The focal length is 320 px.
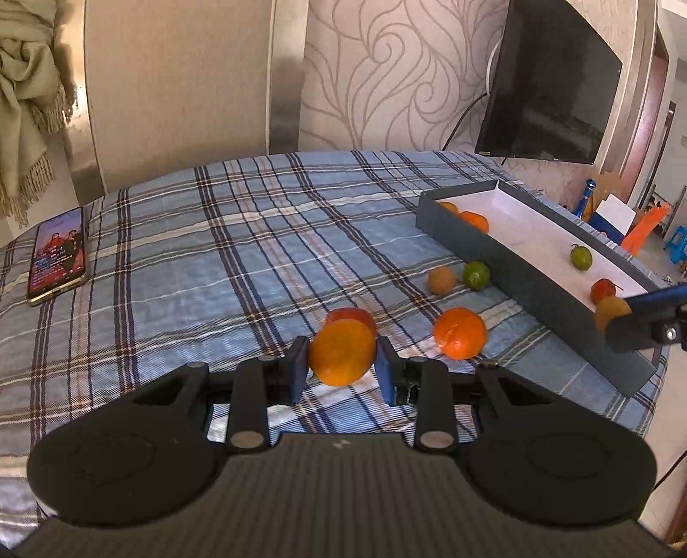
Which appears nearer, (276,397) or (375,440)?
(375,440)

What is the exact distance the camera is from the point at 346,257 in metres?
0.299

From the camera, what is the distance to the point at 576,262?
321 mm

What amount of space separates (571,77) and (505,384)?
109.7 cm

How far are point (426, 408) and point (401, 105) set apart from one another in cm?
68.1

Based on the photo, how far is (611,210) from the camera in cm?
105.6

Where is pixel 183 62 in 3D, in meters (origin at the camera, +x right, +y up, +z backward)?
(-0.231, 0.300, -0.351)

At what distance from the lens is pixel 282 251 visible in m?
0.297

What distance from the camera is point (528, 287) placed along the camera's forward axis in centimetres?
25.4

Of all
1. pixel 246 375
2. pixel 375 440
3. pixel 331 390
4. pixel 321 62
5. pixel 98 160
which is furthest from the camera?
pixel 321 62

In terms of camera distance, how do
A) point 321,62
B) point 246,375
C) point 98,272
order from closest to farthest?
point 246,375
point 98,272
point 321,62

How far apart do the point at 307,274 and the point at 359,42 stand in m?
0.488

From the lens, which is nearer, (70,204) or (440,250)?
(440,250)

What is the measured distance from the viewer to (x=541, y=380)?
0.645ft

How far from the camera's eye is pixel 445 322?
217mm

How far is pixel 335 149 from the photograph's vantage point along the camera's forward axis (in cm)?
62.6

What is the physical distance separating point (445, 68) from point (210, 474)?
0.792 m

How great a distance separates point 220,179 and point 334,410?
308mm

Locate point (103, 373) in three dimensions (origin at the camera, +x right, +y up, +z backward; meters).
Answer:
(-0.167, -0.072, -0.169)

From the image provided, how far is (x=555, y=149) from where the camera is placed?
2.805ft

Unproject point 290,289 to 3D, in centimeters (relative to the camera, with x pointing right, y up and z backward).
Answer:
(-4.2, -1.6, -25.9)

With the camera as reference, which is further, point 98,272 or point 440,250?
point 440,250

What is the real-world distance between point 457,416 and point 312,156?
383 millimetres
